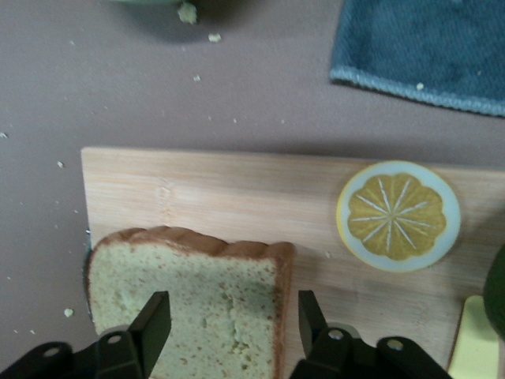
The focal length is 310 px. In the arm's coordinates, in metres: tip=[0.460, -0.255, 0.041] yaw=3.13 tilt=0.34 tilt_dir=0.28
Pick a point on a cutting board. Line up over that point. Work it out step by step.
Cutting board: at (230, 197)
Going straight down, the gripper lands at: (242, 290)
Gap right in the image ≈ -0.014 m
Gap up in the image ≈ 0.049 m
Image right, in the arm's axes = (cos(yaw), sin(yaw)) = (cos(3.13), sin(3.13)) = (-1.000, 0.012)
Image up, in the arm's axes = (-sin(yaw), cos(yaw)) = (-0.012, -1.000)
Move = gap right × image right + gap up × image up = -0.014 × (-1.000, 0.012) + 0.049 × (-0.012, -1.000) = (0.013, -0.049) m
Goal = tip + move = (0.460, -0.255) + (0.013, -0.049) = (0.473, -0.304) m
Distance to move = √(0.013² + (-0.049)²) = 0.051 m
Lined up to begin with (within 0.02 m)? 0.051 ≥ 0.02, so no
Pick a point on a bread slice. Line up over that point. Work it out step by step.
Bread slice: at (229, 288)
Going straight down, the gripper lands at: (242, 290)
Gap right in the image ≈ -0.008 m
Gap up in the image ≈ 0.000 m
Image right, in the arm's axes = (cos(yaw), sin(yaw)) = (cos(3.13), sin(3.13)) = (-1.000, 0.012)
Image up, in the arm's axes = (-sin(yaw), cos(yaw)) = (-0.012, -1.000)
Move = gap right × image right + gap up × image up = -0.008 × (-1.000, 0.012) + 0.000 × (-0.012, -1.000) = (0.008, 0.000) m
Goal = tip + move = (0.460, -0.255) + (0.008, 0.000) = (0.468, -0.255) m
Distance to move = √(0.008² + 0.000²) = 0.008 m
Lined up to begin with (within 0.02 m)? 0.008 < 0.02, so yes
